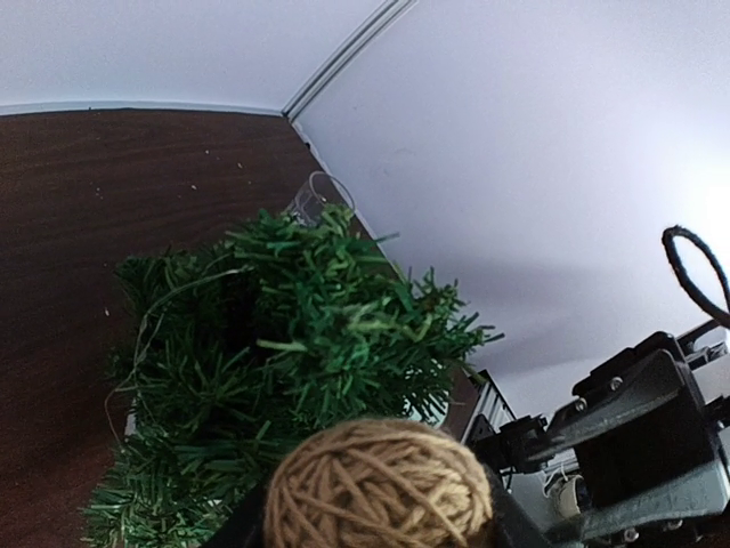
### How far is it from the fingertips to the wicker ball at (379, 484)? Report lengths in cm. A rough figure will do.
3 centimetres

